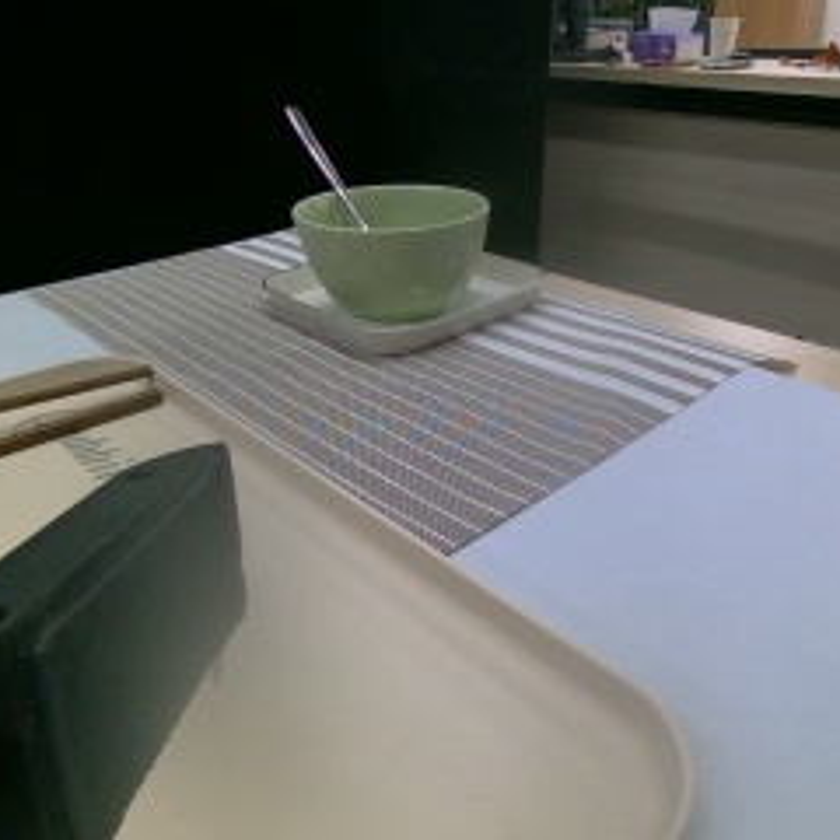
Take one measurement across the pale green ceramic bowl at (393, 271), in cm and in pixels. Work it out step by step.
Physical span ~ 10.1 cm
Opposite edges: (306, 253), (481, 253)
Span in the image = 481 - 306 = 175 px
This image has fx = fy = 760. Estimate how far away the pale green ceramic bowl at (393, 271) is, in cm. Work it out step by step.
Depth = focal length * physical span / span in the image = 760 * 10.1 / 175 = 43.9 cm
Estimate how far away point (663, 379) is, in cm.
40.3
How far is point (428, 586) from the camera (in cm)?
25.2
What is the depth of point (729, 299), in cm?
159.3
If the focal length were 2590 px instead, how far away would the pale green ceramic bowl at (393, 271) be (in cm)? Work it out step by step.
Depth = focal length * physical span / span in the image = 2590 * 10.1 / 175 = 149.5 cm
